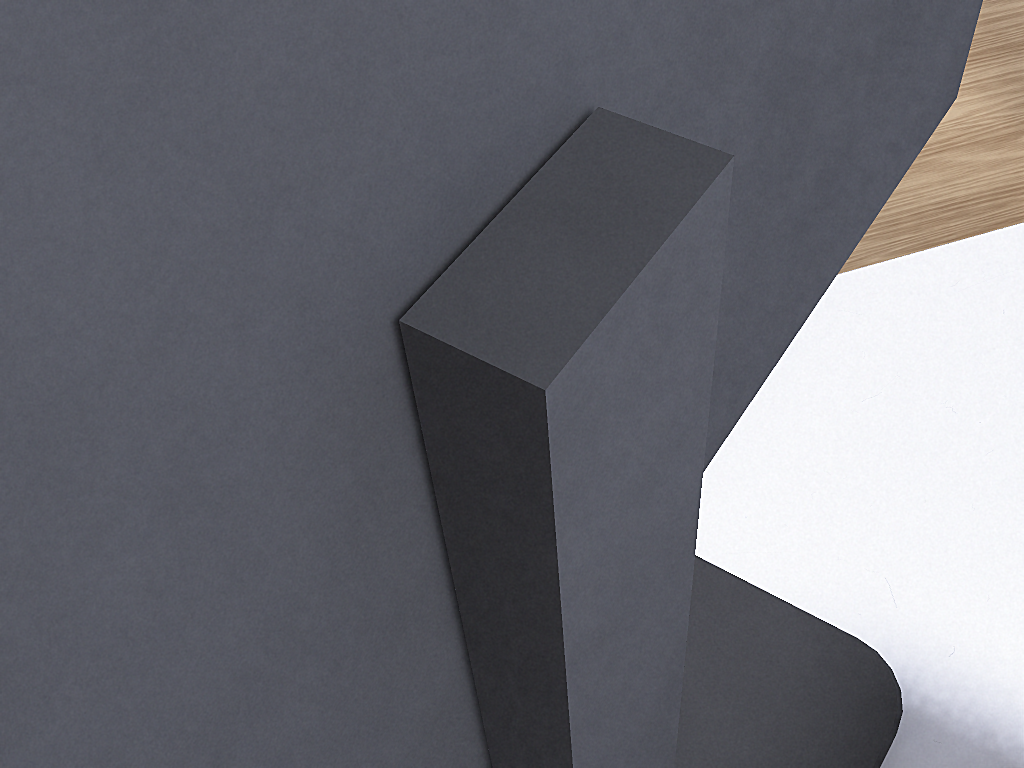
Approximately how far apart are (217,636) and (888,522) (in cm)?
35.4

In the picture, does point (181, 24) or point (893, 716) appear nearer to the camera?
point (181, 24)

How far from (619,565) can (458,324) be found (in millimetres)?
79

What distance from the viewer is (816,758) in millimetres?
403

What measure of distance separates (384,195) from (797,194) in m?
0.201

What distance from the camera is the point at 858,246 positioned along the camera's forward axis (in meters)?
1.537

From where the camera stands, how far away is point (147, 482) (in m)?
0.142

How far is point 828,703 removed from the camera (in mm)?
415

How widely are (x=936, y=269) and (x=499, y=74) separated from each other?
1.396ft

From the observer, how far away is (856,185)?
1.281ft

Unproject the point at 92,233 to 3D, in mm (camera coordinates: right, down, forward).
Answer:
(-41, -15, 119)

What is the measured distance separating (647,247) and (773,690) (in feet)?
0.918

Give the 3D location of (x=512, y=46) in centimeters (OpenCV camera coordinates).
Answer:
(0.0, -4.8, 17.2)

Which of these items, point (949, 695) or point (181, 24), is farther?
point (949, 695)

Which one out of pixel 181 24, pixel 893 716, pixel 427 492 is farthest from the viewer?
pixel 893 716

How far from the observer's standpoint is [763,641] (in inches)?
16.96

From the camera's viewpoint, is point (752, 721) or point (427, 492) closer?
point (427, 492)

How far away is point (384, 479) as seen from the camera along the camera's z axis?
0.634 feet

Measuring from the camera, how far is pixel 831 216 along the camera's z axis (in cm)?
37.9

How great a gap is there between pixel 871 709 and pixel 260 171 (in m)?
0.342

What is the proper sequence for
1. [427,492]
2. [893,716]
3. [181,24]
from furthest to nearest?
[893,716] > [427,492] > [181,24]

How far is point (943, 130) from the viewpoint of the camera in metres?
1.664

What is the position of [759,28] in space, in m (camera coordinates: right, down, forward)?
(0.052, -0.075, 0.255)
